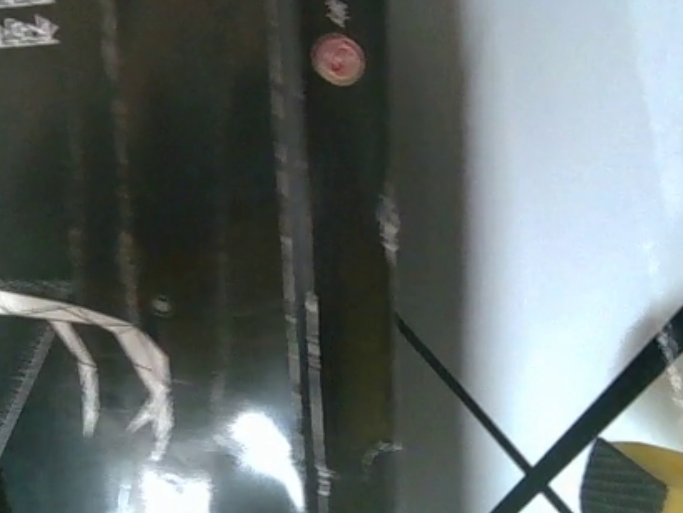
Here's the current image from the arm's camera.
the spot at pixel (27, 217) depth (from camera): 4.0 inches.
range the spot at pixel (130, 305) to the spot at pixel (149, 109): 1.3 inches.
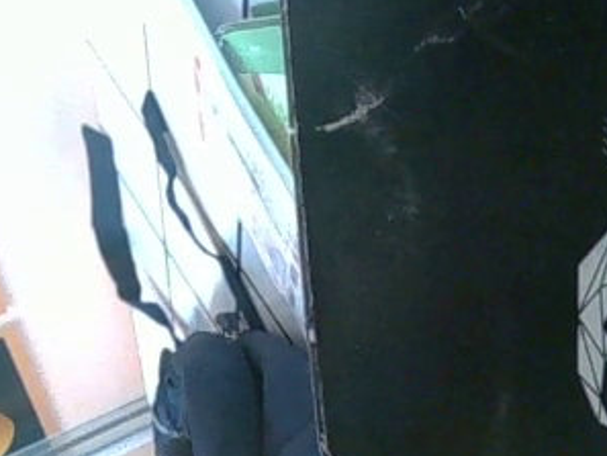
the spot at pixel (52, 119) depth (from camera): 23.8 inches.
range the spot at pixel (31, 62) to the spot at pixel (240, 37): 12.7 inches.
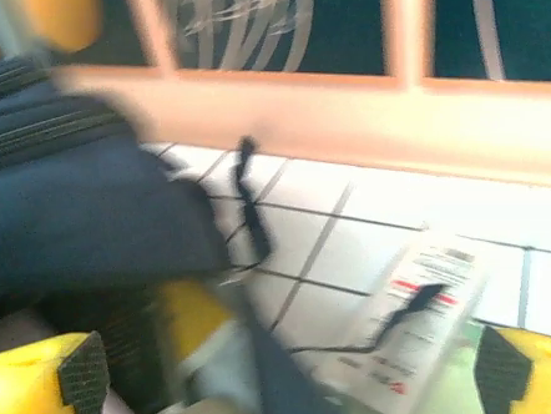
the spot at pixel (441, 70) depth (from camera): 21.0 inches.
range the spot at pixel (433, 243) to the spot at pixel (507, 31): 8.9 inches.
